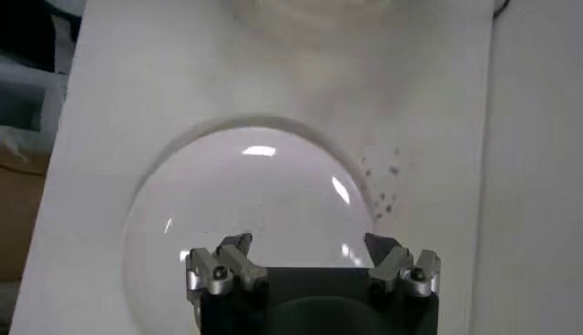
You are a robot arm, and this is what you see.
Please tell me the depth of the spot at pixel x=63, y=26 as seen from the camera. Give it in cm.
It's 80.5cm away.
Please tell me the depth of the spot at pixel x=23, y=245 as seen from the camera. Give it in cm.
It's 94.5cm away.
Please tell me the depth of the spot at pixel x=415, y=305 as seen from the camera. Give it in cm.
It's 14.4cm away.
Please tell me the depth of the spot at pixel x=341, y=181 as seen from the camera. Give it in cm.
It's 40.1cm away.
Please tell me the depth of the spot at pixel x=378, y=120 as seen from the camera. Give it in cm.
It's 44.5cm away.
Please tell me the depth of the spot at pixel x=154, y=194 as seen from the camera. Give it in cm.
It's 36.1cm away.
